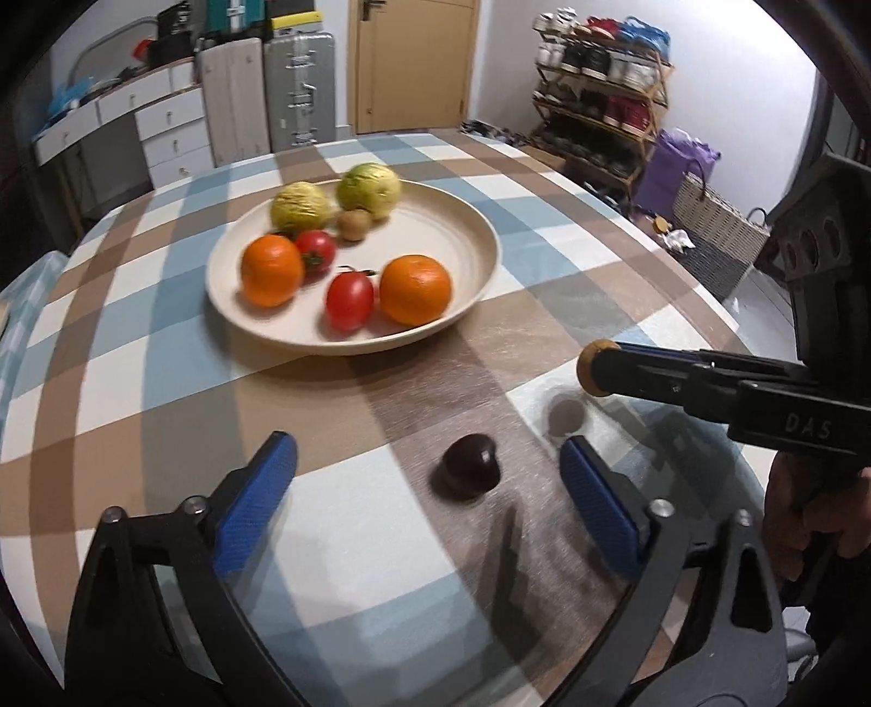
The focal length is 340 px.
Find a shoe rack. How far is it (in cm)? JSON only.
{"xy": [654, 97], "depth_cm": 89.3}
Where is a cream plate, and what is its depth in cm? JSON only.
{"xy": [430, 222], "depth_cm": 26.6}
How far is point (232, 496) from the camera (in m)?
0.07
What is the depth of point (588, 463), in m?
0.09
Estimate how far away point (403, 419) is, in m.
0.16
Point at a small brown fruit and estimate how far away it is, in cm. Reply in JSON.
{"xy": [352, 224], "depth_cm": 22.8}
